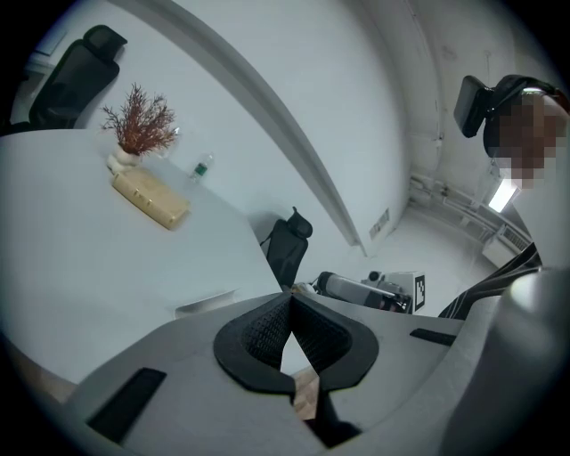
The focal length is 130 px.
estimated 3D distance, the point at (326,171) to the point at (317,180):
17.2 cm
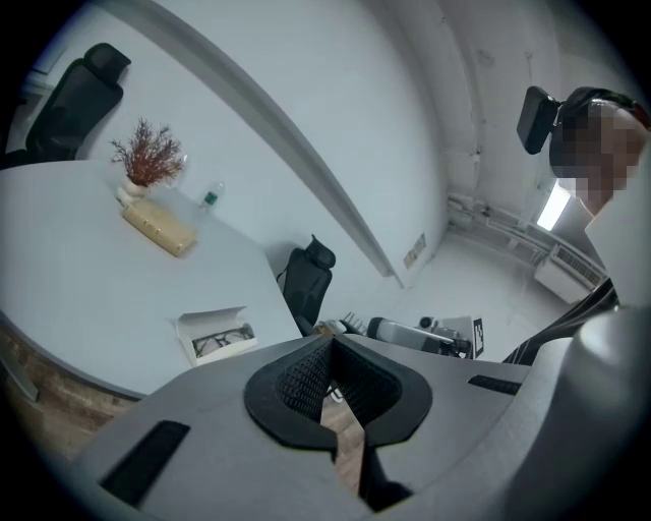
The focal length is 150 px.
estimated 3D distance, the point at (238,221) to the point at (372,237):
120.5 cm
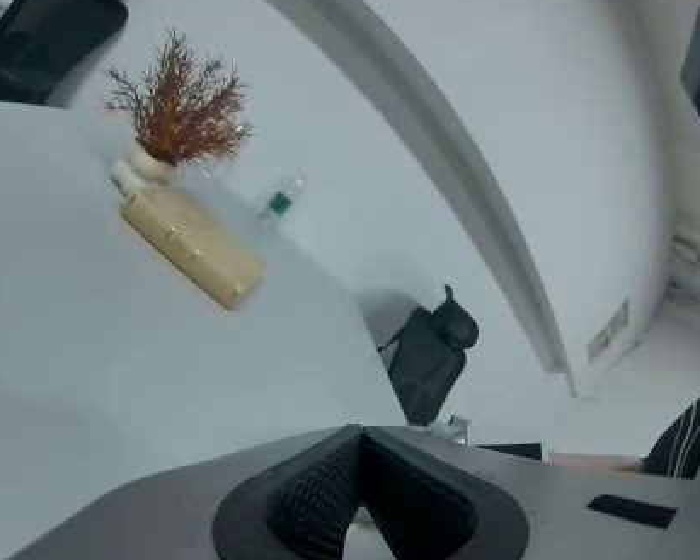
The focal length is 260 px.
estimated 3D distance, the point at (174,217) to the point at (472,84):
94.7 cm
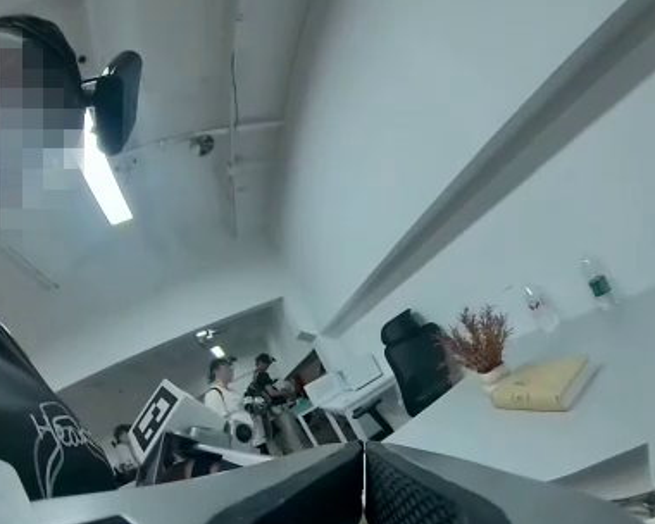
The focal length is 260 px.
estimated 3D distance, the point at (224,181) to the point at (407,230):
210.2 cm
